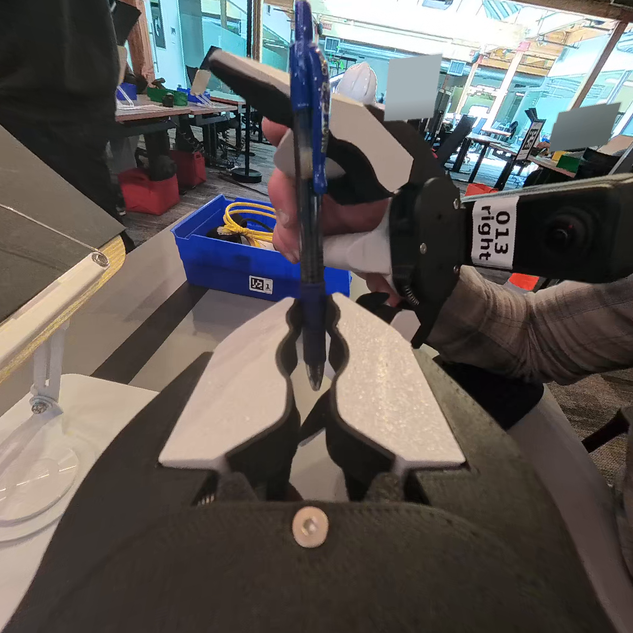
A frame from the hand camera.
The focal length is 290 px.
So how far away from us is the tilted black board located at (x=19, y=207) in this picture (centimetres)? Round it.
About 21 cm from the camera.
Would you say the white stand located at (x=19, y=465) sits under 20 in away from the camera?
Yep.
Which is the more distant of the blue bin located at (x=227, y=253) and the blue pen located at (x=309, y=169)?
The blue bin lies farther out.
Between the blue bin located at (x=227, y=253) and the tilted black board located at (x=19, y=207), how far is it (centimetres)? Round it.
About 26 cm, straight-line.
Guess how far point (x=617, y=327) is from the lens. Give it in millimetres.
305 mm, roughly.
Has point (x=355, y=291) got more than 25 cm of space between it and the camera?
Yep.
